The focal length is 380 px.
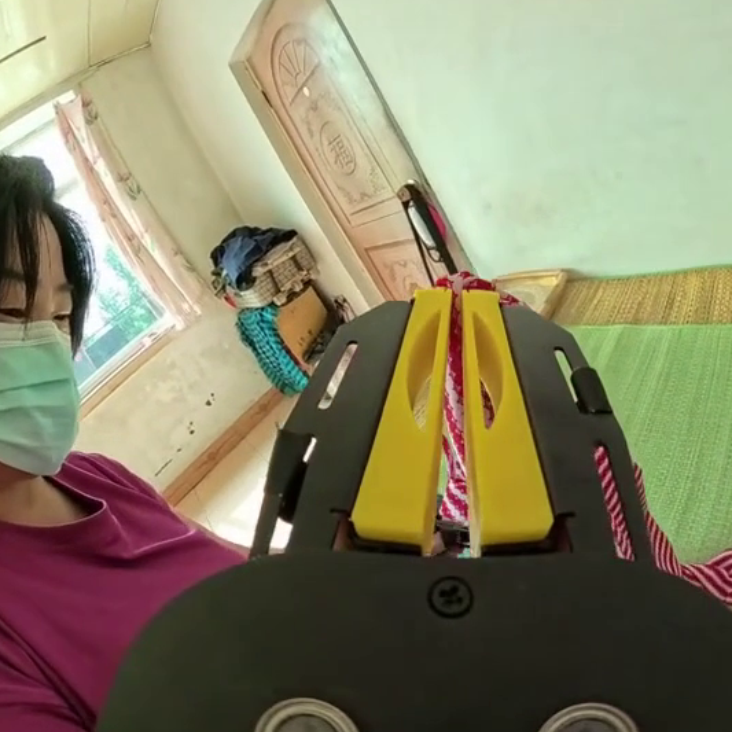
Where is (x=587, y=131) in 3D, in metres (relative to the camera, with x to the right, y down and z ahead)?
(0.808, -0.872, 1.080)

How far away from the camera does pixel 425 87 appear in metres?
1.440

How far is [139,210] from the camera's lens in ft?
10.476

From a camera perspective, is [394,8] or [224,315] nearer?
[394,8]

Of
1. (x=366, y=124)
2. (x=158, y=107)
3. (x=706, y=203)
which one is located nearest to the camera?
(x=706, y=203)

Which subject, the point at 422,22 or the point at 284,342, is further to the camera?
the point at 284,342

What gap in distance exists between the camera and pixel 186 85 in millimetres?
2874

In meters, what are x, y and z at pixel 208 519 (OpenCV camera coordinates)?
(-1.429, 1.375, 3.215)

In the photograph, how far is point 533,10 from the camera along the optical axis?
34.39 inches

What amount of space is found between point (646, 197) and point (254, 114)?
8.864 ft

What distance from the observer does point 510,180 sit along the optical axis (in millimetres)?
1484

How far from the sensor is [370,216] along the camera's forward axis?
2466 millimetres

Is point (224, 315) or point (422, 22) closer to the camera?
point (422, 22)

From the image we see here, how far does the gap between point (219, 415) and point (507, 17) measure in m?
3.980

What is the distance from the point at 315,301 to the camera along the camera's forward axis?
10.936 feet

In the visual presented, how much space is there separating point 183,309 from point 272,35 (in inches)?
98.46

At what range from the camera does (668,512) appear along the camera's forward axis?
66.6 centimetres

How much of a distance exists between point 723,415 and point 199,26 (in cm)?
395.7

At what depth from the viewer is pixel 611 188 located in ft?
3.821

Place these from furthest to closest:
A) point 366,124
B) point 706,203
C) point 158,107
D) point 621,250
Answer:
point 158,107, point 366,124, point 621,250, point 706,203

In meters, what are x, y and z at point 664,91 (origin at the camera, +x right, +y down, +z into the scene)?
(0.957, -0.891, 0.773)

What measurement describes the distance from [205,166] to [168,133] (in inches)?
21.42

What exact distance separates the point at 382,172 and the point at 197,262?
2348mm
